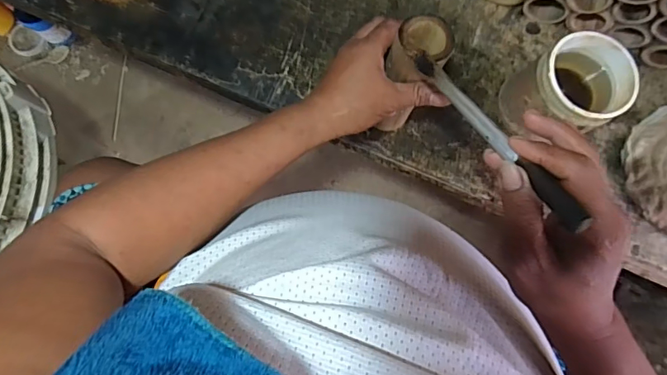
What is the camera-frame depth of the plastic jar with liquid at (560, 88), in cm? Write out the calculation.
Opposite edges: (500, 90), (639, 90)
Physical size across the line of sight ≈ 15.9 cm
Apparent size = 639 - 500 = 139 px
Focal length ≈ 460 px
Depth = focal length * physical size / apparent size = 460 * 15.9 / 139 = 52.6 cm
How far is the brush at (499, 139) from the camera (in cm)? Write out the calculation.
Opposite edges: (423, 54), (584, 229)
Physical size across the line of sight ≈ 17.4 cm
Apparent size = sqrt((584 - 423)^2 + (229 - 54)^2) = 238 px
Depth = focal length * physical size / apparent size = 460 * 17.4 / 238 = 33.6 cm
